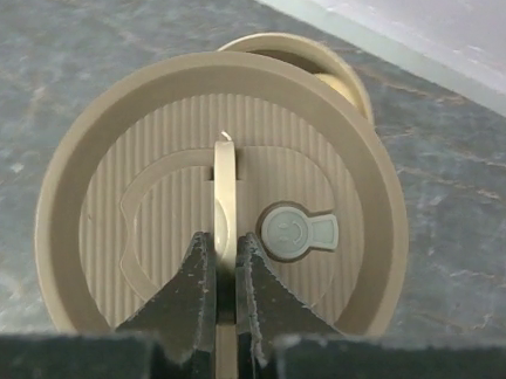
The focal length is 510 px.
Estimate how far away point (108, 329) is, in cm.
15.5
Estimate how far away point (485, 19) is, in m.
0.34
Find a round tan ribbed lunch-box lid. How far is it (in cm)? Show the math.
Pixel: (124, 207)
Opposite edges: (41, 190), (401, 194)
Size in pixels = √((401 − 41)² + (194 − 190)²) = 360 px
Physical size ≈ 10.9 cm
Depth = focal length × physical size / size in pixels = 510 × 10.9 / 360 = 15.4 cm
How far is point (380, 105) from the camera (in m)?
0.36
